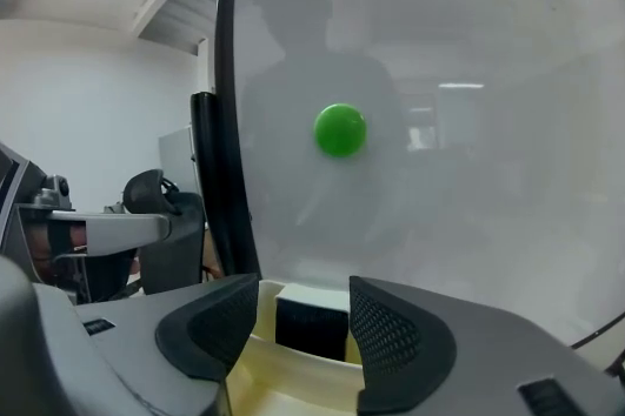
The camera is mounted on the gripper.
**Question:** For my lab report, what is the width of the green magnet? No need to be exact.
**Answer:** To grasp the green magnet, the gripper must open about 0.03m.

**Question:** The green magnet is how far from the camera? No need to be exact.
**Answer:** From where the picture was taken, the green magnet is about 0.10m away.

